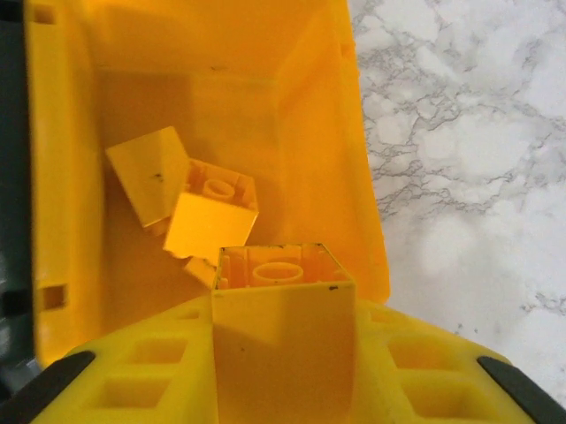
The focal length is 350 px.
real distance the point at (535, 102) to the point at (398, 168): 0.171 m
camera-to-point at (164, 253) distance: 0.183 m
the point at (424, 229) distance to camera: 0.248 m
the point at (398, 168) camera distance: 0.247 m
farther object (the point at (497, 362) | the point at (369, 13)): the point at (369, 13)
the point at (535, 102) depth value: 0.308 m
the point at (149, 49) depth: 0.172 m
